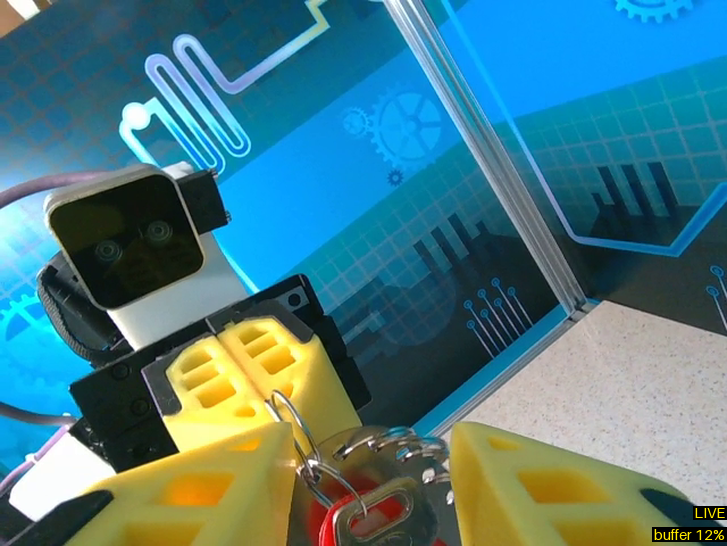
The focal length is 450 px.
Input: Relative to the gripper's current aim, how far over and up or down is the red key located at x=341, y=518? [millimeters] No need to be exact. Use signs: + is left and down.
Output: 7, 21
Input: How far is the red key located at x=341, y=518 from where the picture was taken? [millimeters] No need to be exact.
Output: 100
